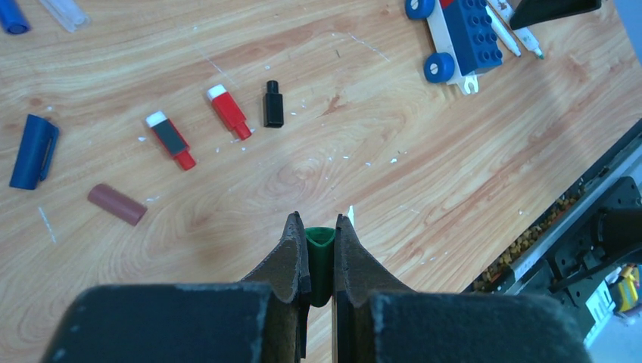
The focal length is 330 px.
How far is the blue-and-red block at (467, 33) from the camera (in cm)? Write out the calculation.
Physical size ≈ 3.6 cm
Edges: (451, 39), (491, 27)
Apparent size = √((491 - 451)² + (39 - 27)²) = 42 px
Distance = focal length · physical size / apparent size = 330 · 3.6 / 42 = 28.3 cm
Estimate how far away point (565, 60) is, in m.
0.411
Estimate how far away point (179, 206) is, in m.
0.215
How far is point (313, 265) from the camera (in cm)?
9.0
